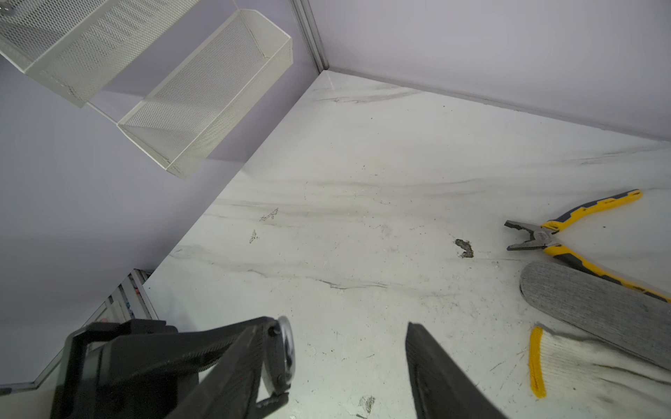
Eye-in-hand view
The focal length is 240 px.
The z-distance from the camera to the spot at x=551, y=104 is 41.8 centimeters.
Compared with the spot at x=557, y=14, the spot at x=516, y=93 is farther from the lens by 11.1 centimeters.
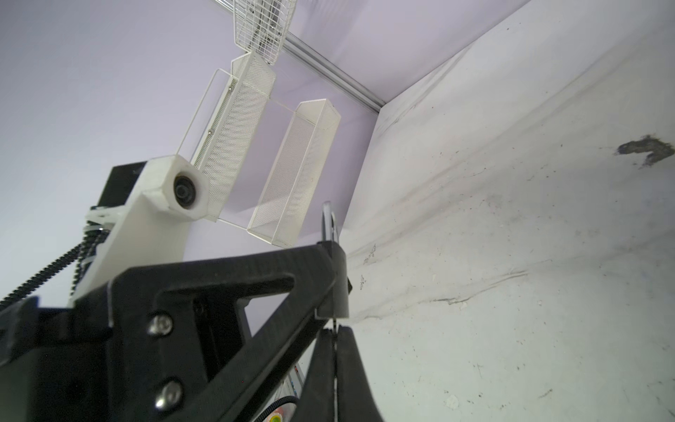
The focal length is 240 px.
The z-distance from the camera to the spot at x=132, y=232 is 12.1 centimeters.
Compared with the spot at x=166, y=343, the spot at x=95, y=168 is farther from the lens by 40.8 centimeters.
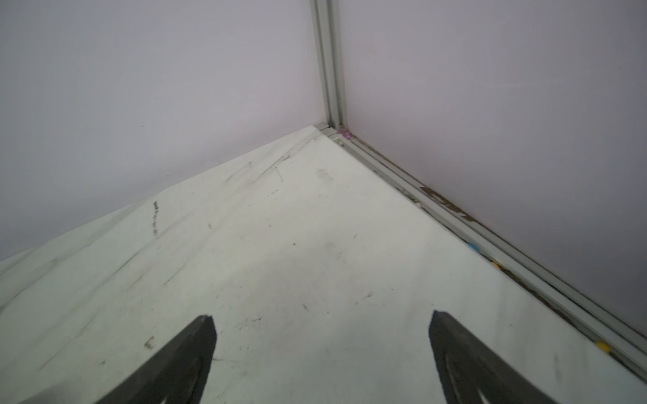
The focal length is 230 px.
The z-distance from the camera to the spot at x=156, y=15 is 26.9 centimeters.
